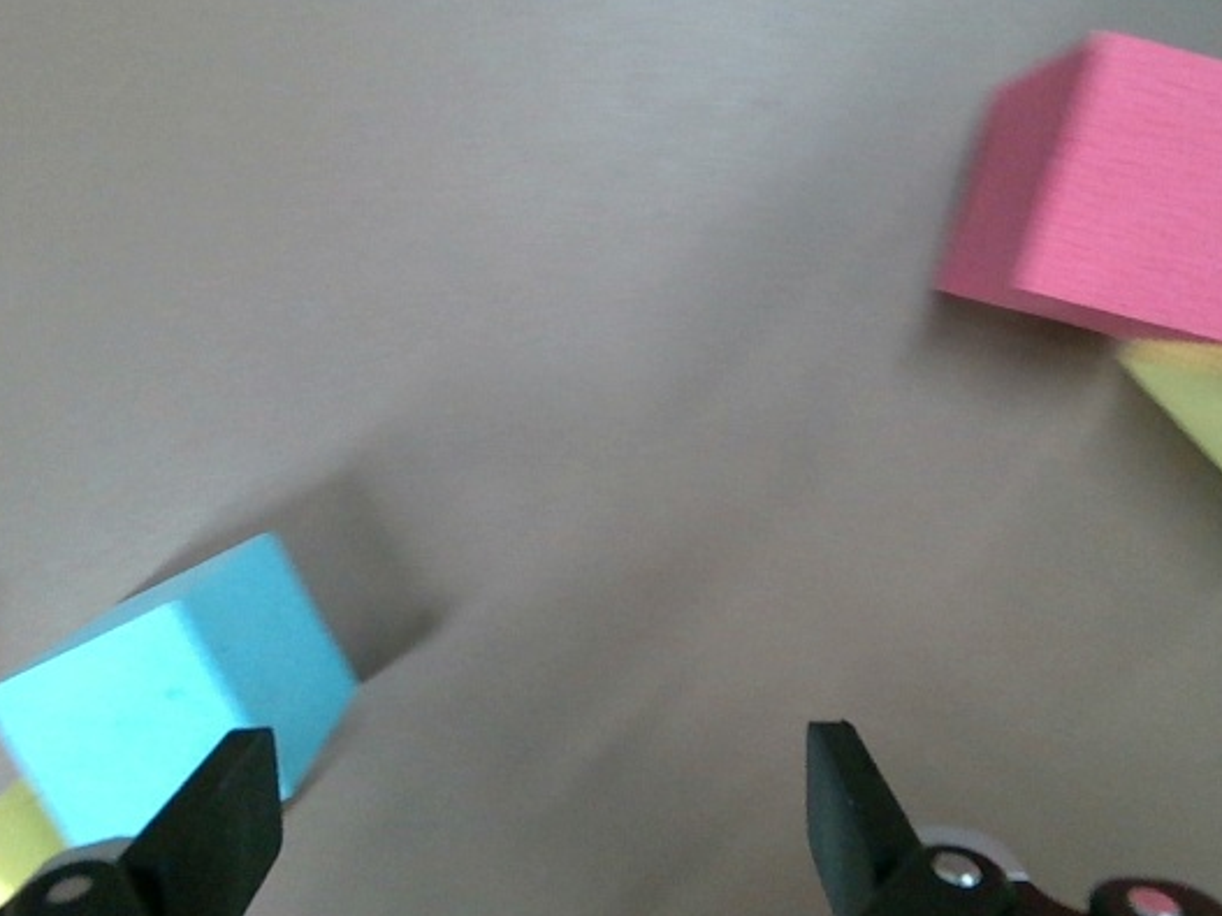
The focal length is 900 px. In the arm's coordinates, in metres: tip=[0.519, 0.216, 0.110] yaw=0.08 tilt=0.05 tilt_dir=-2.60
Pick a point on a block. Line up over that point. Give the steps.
Block: at (1146, 179)
Going straight down, the gripper lands at: (580, 547)
Gap right in the picture ≈ 0.135 m
Gap up in the picture ≈ 0.103 m
Picture right, in the arm's axes = (cos(yaw), sin(yaw)) = (cos(0.08), sin(0.08)) = (0.997, 0.080)
Picture up, in the arm's axes = (-sin(yaw), cos(yaw)) = (-0.080, 0.997)
Move = gap right · picture right + gap up · picture up = 0.135 · (0.997, 0.080) + 0.103 · (-0.080, 0.997) = (0.126, 0.113) m
New position = tip + move = (0.519, 0.216) + (0.126, 0.113) = (0.645, 0.329) m
Distance to move = √(0.126² + 0.113²) = 0.169 m
Lined up already (within 0.02 m)? 0.169 ≥ 0.02, so no
